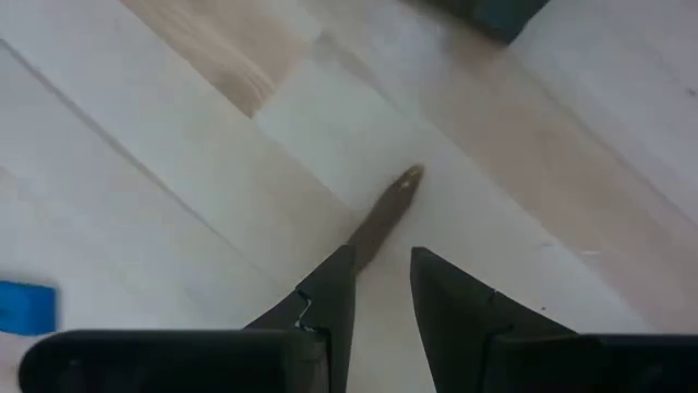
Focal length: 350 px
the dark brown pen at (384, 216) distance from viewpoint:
133 mm
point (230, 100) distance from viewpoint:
134 mm
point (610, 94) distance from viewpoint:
118 mm
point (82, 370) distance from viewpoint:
36 mm
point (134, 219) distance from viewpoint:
146 mm
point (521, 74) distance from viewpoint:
121 mm
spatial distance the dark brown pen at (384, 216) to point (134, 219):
103 mm
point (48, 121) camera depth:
144 mm
